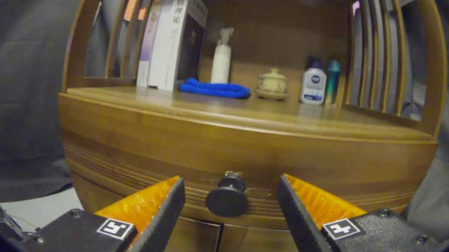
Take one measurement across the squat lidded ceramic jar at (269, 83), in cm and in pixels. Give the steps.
Real span ≈ 7.3 cm
Edge pixels: (257, 82), (288, 85)
Apparent span = √((288 - 257)² + (85 - 82)²) = 31 px
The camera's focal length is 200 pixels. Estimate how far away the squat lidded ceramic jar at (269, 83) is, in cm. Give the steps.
Distance = focal length · real span / apparent span = 200 · 7.3 / 31 = 47.1 cm
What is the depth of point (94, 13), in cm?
22.8
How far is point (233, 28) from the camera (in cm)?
49.0
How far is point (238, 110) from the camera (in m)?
0.23
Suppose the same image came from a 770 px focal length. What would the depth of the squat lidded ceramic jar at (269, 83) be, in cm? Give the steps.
Distance = focal length · real span / apparent span = 770 · 7.3 / 31 = 181.3 cm
